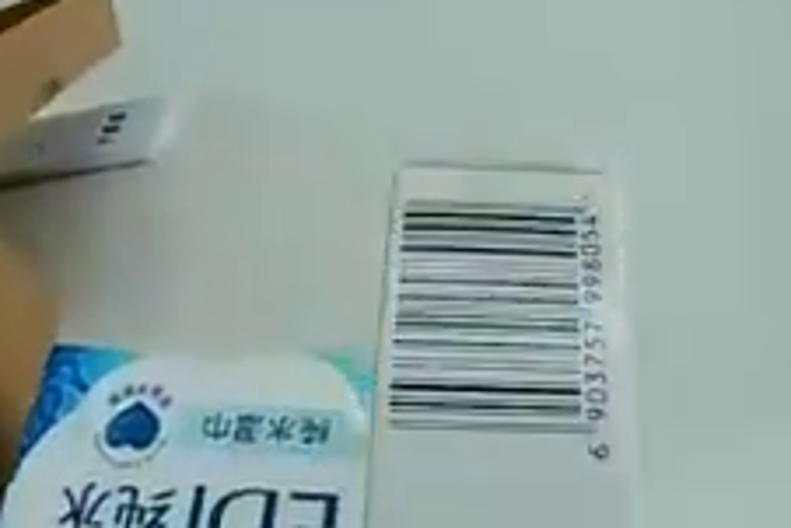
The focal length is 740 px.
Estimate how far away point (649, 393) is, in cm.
30.8
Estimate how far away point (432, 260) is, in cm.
9.1
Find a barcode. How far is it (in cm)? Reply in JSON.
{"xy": [488, 298], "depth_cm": 8.8}
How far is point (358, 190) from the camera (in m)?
0.415
